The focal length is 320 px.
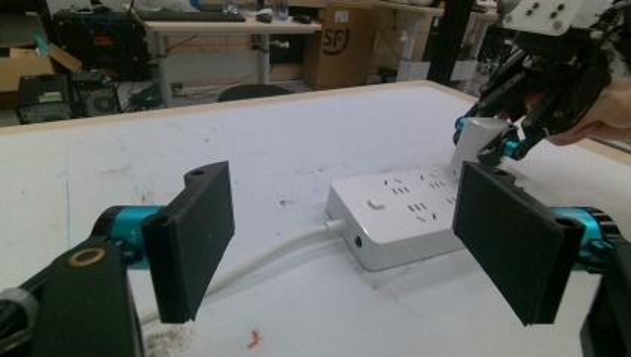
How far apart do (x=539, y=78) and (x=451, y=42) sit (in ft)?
4.199

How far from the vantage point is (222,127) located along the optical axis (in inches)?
17.36

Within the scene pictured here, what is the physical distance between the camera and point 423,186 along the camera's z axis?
0.305 meters

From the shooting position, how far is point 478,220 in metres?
0.097

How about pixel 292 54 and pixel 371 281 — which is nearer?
pixel 371 281

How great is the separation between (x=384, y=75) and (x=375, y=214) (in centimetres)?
304.1

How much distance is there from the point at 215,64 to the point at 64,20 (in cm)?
116.1

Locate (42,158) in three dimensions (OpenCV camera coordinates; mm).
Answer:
(-288, -21, 337)

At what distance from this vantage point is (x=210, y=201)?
0.088 metres

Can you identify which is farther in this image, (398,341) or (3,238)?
(3,238)

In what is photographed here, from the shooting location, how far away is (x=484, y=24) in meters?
2.421

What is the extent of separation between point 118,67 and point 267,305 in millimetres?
2704

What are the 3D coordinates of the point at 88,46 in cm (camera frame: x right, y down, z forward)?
(-156.6, -90.8, 220.7)

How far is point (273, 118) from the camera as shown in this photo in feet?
1.585

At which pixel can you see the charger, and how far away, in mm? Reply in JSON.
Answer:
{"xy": [476, 140], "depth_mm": 301}

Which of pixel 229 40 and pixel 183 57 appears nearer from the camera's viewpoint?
pixel 183 57

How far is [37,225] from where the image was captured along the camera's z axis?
0.847 feet

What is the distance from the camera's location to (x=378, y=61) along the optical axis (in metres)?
2.952
